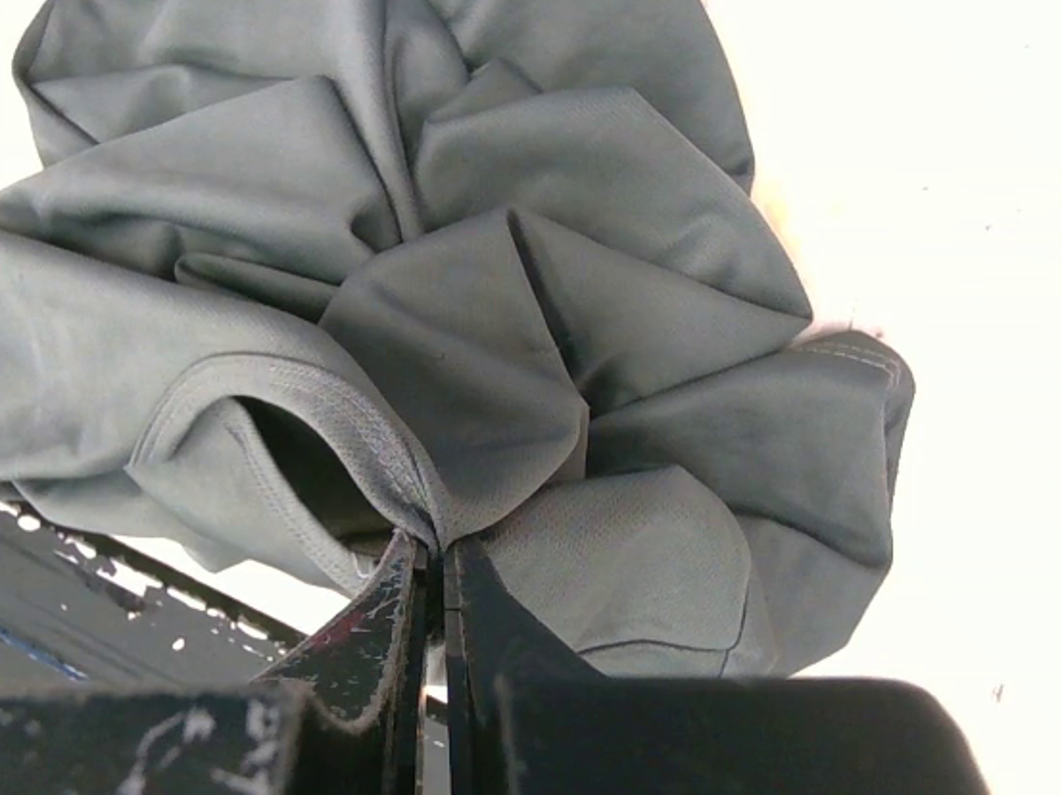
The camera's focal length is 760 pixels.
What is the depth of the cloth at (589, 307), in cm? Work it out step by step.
Physical size ≈ 27.0 cm
Edge pixels: (44, 164), (911, 392)
Apparent size = √((911 − 44)² + (392 − 164)²) = 896 px
Distance = focal length × physical size / apparent size = 760 × 27.0 / 896 = 22.9 cm
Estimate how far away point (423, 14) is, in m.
0.230
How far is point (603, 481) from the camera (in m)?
0.201
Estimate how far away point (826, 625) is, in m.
0.225
